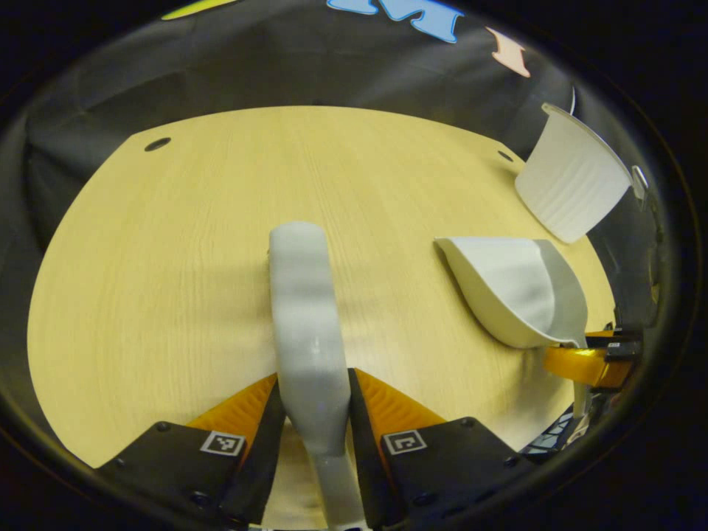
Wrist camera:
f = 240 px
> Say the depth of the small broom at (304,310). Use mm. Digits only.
131
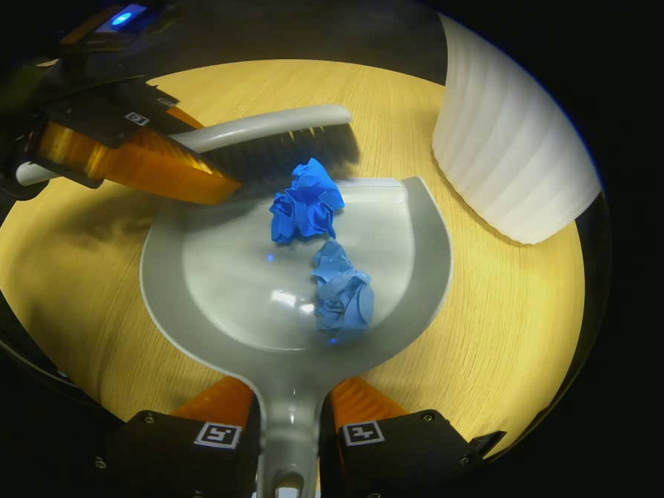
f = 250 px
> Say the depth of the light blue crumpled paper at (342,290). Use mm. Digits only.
144
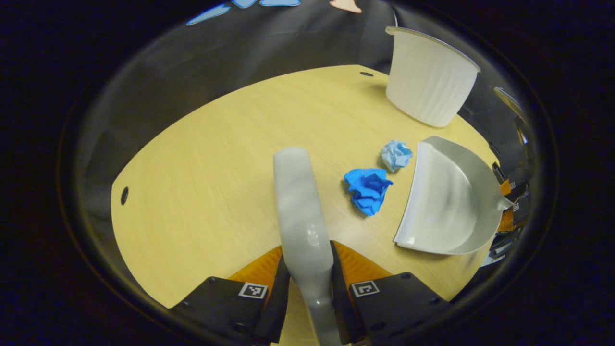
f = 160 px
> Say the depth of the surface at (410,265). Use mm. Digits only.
127
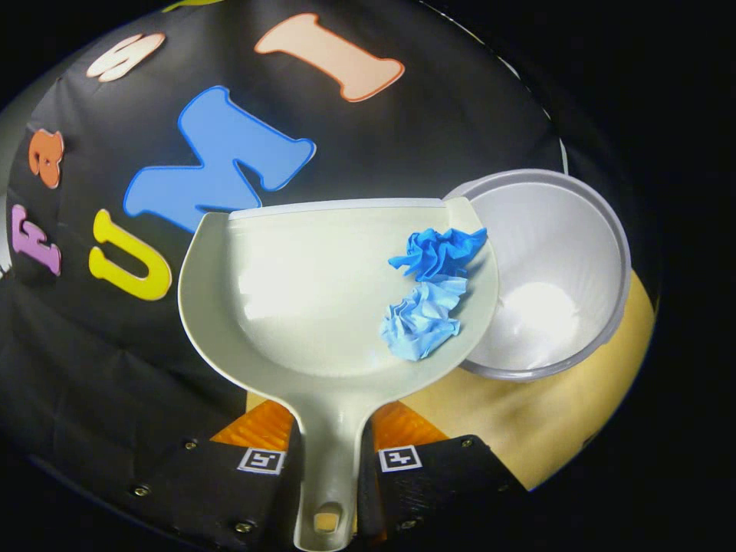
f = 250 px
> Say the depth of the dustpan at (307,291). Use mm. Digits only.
158
